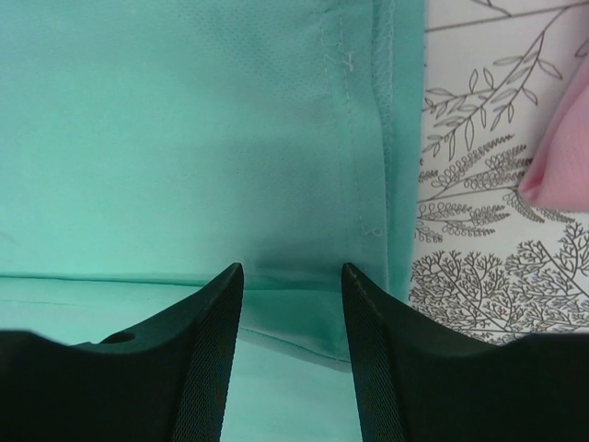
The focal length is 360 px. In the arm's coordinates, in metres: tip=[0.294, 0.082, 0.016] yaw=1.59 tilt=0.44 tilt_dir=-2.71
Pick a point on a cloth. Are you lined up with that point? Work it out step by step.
Cloth: pixel (555, 183)
Going straight down, the gripper lands at: (293, 265)
Offset right in the picture: about 0.081 m
Offset up in the picture: about 0.047 m
Picture right, in the arm's axes = (cos(yaw), sin(yaw)) = (cos(1.59), sin(1.59)) = (-0.019, 1.000)
Picture up, in the arm's axes = (-sin(yaw), cos(yaw)) = (-1.000, -0.019)
Move = offset right * picture right + offset up * picture up = 0.081 * (-0.019, 1.000) + 0.047 * (-1.000, -0.019) = (-0.049, 0.080) m
Target = tip + move = (0.294, 0.082) + (-0.049, 0.080) = (0.245, 0.162) m
Length of the move = sqrt((-0.049)^2 + 0.080^2) = 0.094 m
Lined up (within 0.02 m)? 0.094 >= 0.02, so no
